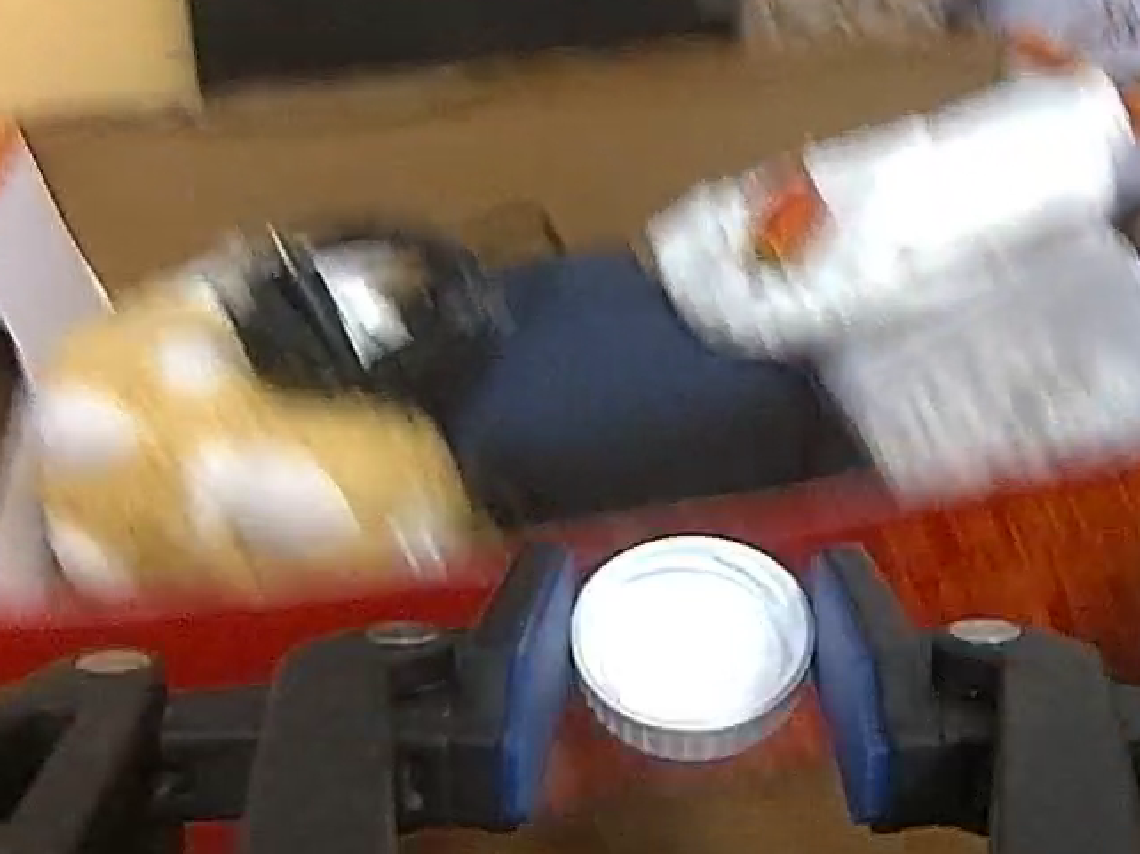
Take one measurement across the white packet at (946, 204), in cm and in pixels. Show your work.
Real span ≈ 10.0 cm
Edge pixels: (672, 303), (1135, 137)
Apparent span = √((1135 - 672)² + (303 - 137)²) = 492 px
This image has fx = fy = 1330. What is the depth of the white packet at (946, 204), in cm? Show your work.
Depth = focal length × real span / apparent span = 1330 × 10.0 / 492 = 27.0 cm
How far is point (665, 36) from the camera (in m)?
0.599
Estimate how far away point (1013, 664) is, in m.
0.098
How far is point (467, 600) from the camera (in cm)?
18.6
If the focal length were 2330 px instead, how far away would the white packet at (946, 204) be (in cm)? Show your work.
Depth = focal length × real span / apparent span = 2330 × 10.0 / 492 = 47.4 cm
